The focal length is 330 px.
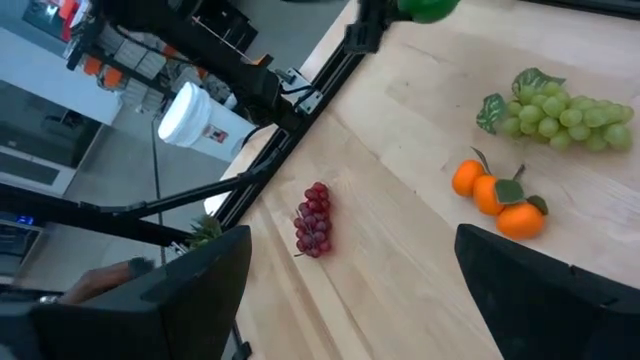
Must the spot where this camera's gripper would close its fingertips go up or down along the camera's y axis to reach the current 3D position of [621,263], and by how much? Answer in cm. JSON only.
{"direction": "down", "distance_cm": 5.5}

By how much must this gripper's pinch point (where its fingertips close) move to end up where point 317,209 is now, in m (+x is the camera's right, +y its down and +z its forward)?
(-0.017, 0.027, 0.431)

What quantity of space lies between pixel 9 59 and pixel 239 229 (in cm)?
596.9

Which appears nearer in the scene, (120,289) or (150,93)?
(120,289)

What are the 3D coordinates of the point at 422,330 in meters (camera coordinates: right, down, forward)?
(0.122, 0.179, 0.388)

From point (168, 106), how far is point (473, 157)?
8.453ft

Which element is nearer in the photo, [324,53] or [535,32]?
[535,32]

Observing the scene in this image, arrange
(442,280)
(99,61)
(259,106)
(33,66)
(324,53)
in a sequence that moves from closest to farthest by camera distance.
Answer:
1. (442,280)
2. (259,106)
3. (324,53)
4. (99,61)
5. (33,66)

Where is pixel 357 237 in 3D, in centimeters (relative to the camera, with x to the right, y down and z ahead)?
(5.6, 8.6, 50.4)

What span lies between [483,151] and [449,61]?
171mm

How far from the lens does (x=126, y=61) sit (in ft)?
7.26

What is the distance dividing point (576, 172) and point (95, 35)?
2678mm

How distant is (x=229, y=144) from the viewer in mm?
2446

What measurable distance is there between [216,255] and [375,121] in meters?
0.51

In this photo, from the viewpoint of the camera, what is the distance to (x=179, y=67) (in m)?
2.52

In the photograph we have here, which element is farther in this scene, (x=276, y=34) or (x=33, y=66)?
(x=33, y=66)

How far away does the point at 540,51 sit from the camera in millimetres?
407

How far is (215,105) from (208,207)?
1.66 m

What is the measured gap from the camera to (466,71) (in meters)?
0.47

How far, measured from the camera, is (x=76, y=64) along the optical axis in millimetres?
2094

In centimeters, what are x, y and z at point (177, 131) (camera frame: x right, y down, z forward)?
(-97.3, -34.3, 217.6)

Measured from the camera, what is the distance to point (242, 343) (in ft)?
1.96

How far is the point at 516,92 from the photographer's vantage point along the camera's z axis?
1.229ft

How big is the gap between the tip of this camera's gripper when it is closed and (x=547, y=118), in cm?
32.7

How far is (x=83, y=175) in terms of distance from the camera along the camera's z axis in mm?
5297

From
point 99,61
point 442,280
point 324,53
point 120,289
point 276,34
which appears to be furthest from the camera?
point 276,34

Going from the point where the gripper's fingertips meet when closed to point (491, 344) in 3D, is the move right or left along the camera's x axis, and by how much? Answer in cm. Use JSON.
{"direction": "right", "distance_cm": 16.8}
